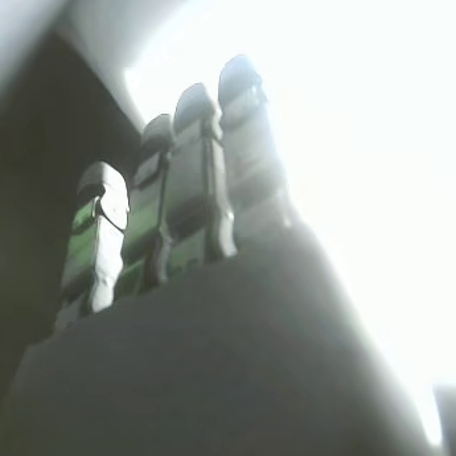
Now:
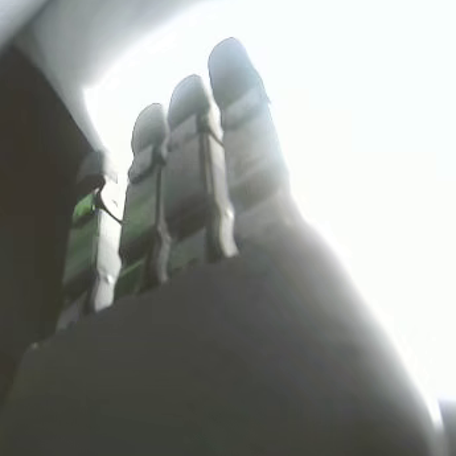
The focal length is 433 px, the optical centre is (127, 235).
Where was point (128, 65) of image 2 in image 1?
[169, 42]
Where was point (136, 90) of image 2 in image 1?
[179, 68]
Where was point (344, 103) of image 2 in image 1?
[419, 64]
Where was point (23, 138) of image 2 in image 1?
[68, 128]
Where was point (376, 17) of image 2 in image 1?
out of view
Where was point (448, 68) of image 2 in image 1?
out of view
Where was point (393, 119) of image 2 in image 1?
out of view
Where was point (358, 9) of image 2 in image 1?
out of view
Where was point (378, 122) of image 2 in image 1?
out of view
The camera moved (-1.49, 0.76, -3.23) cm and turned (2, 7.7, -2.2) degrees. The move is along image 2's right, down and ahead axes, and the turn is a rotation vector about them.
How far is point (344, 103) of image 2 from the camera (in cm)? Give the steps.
Match in image 1: (419, 64)
Lens distortion: small
Without the rotation = (419, 64) rotated by (-2, -7.7, 2.2) degrees = (343, 103)
Disparity in x = 343 - 344 = -1 px, too small to triangulate
Estimated depth ≈ 50.3 cm
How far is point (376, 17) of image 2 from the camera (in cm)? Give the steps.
Match in image 1: out of view, so can't triangulate
Estimated depth ≈ 44.7 cm
